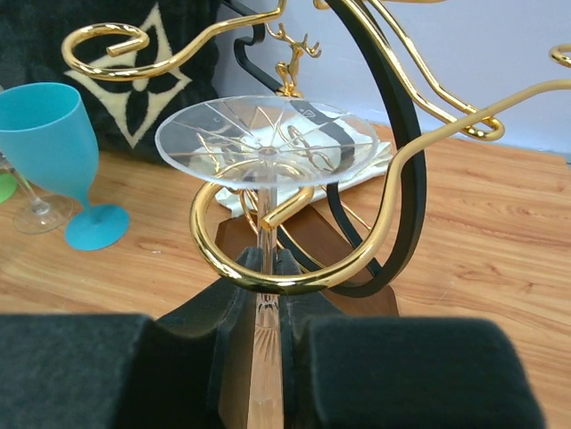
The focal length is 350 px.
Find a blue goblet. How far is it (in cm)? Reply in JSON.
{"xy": [48, 142], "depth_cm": 29.3}
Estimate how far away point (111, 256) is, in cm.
39.7
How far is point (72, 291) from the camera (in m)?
0.364
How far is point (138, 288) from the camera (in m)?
0.369
